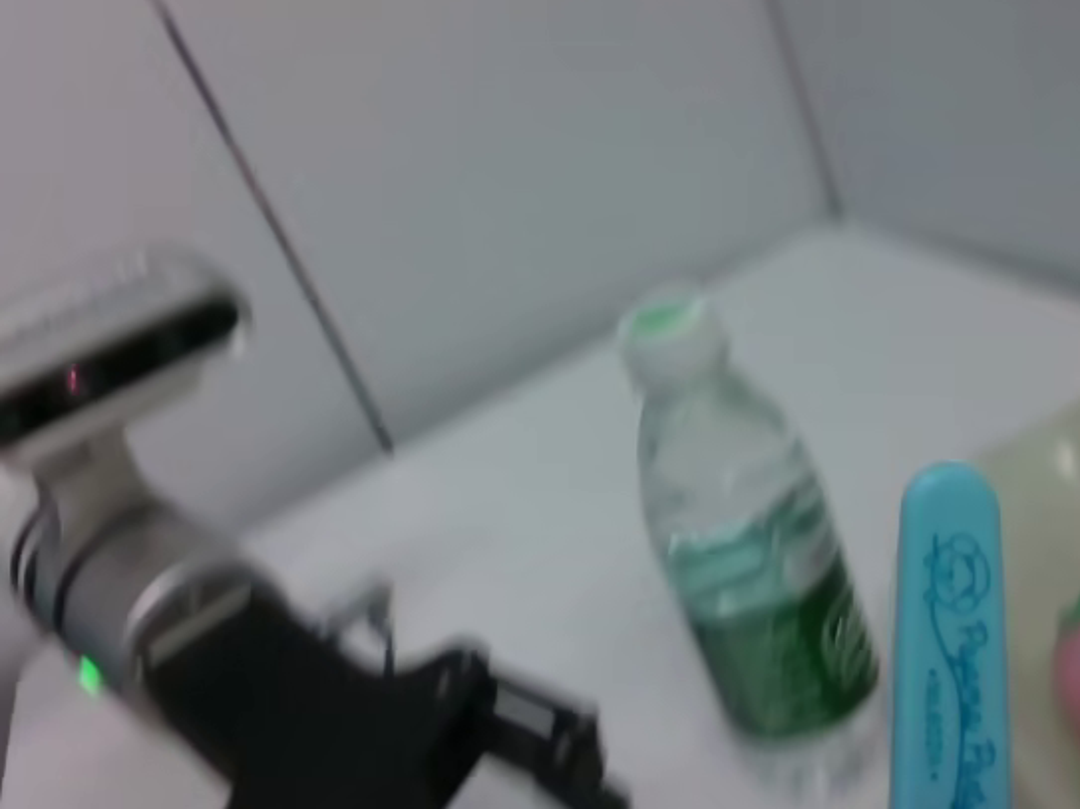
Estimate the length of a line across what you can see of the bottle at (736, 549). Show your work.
Physical size: about 5.9 cm
Edges: (665, 580), (828, 510)
Apparent size = sqrt((828 - 665)^2 + (580 - 510)^2) = 177 px
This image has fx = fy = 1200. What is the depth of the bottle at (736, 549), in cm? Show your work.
Depth = focal length * physical size / apparent size = 1200 * 5.9 / 177 = 40.0 cm
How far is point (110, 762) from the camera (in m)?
0.591
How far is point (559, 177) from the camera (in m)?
0.808
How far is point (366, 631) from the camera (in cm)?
61.4
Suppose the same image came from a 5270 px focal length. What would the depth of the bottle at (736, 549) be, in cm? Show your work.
Depth = focal length * physical size / apparent size = 5270 * 5.9 / 177 = 175.7 cm
